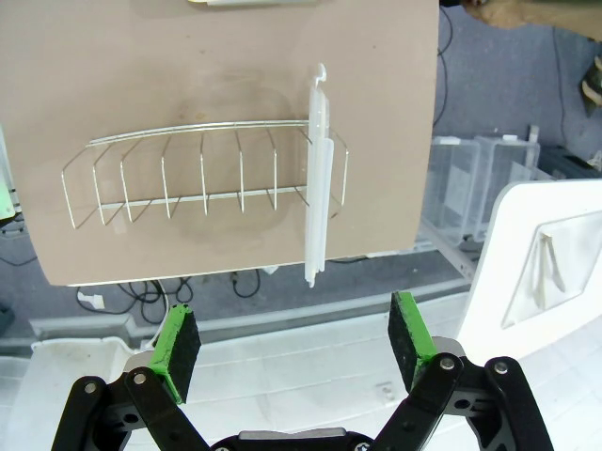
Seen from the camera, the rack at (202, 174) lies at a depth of 16.0 inches.
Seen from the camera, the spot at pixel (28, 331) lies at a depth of 56.8 inches.
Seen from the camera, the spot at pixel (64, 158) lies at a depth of 14.1 inches.
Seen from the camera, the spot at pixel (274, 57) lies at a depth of 14.4 inches.
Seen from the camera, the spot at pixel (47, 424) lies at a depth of 39.8 inches.
